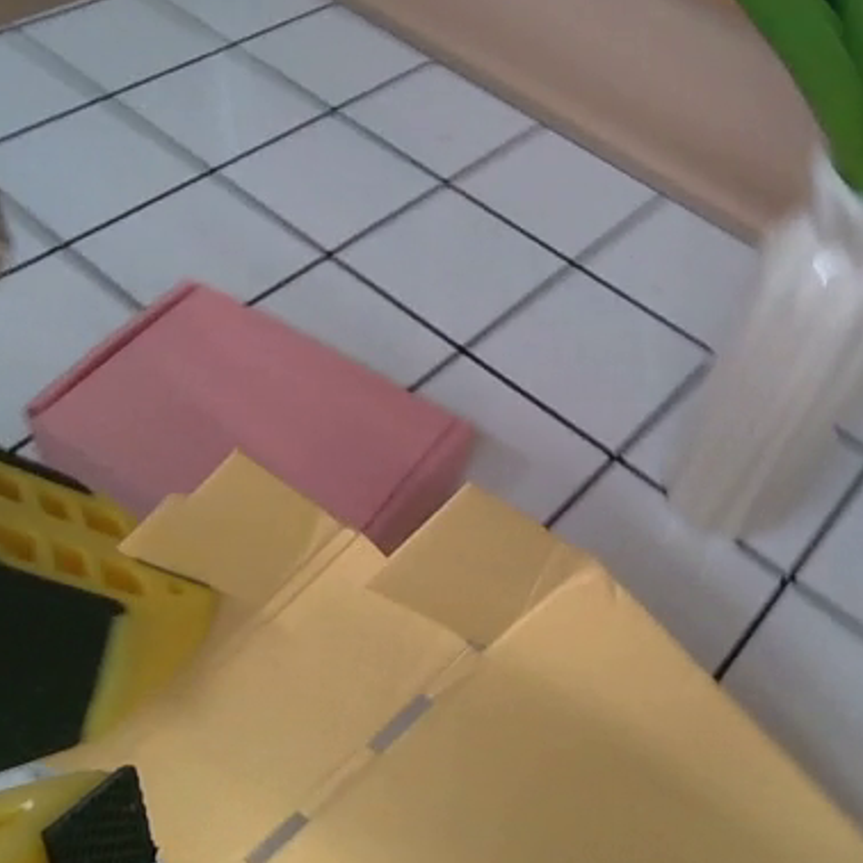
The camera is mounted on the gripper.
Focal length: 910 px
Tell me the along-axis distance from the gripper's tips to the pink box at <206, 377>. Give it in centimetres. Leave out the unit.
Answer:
29.8
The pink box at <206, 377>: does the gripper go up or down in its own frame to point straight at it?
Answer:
down
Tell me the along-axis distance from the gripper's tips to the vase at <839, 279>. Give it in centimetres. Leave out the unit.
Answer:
23.5
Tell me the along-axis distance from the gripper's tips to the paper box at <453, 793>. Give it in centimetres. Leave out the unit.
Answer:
10.1
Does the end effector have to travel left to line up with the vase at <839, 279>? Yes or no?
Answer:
No.
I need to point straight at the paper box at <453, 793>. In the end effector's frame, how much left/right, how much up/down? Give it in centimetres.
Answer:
1.5 left and 9.9 down
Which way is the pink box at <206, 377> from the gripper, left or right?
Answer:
left
